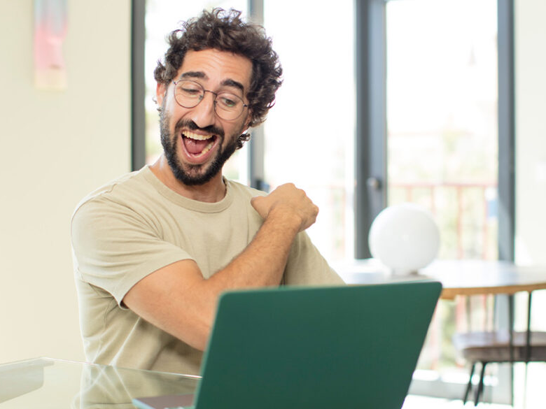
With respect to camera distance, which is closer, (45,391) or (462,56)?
(45,391)

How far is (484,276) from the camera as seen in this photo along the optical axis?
276 cm

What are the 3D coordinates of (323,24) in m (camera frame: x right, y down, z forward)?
(0.26, -0.94, 4.15)

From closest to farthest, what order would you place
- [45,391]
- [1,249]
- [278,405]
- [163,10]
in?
[278,405] < [45,391] < [1,249] < [163,10]

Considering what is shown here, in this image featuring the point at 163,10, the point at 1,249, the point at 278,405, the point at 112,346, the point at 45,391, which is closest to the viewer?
the point at 278,405

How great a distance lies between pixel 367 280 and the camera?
2.57 m

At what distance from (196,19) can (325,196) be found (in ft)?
8.91

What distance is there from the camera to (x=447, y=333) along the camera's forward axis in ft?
13.3

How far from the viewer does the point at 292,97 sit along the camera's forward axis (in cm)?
407

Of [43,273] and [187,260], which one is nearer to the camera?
[187,260]

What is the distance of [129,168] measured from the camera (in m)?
2.67

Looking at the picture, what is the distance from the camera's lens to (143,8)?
9.09 ft

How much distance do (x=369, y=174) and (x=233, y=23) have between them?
2.69 m

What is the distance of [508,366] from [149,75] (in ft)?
6.88

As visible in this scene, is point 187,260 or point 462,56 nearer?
point 187,260

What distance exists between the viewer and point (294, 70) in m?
4.05

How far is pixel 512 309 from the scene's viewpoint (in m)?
3.64

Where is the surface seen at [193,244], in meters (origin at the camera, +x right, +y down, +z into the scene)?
(-0.14, 0.07, 1.44)

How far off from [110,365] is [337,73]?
121 inches

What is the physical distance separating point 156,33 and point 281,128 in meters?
1.11

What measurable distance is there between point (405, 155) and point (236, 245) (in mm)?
2729

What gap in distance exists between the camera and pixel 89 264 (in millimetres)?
1315

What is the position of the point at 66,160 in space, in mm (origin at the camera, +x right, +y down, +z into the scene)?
(-632, -135, 2463)
